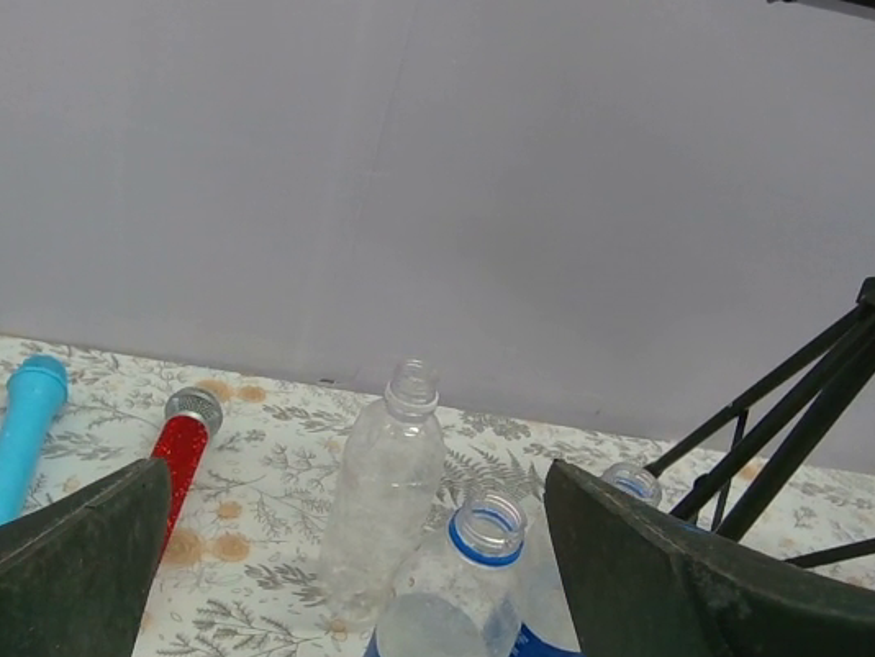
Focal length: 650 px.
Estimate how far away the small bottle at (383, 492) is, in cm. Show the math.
Physical span ≈ 6.2 cm
Edge pixels: (338, 477), (430, 508)
Span in the image = sqrt((430 - 338)^2 + (508 - 477)^2) = 97 px
Depth = focal length * physical span / span in the image = 650 * 6.2 / 97 = 41.5 cm
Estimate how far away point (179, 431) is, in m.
0.537
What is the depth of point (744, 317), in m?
0.684
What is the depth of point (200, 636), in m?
0.439
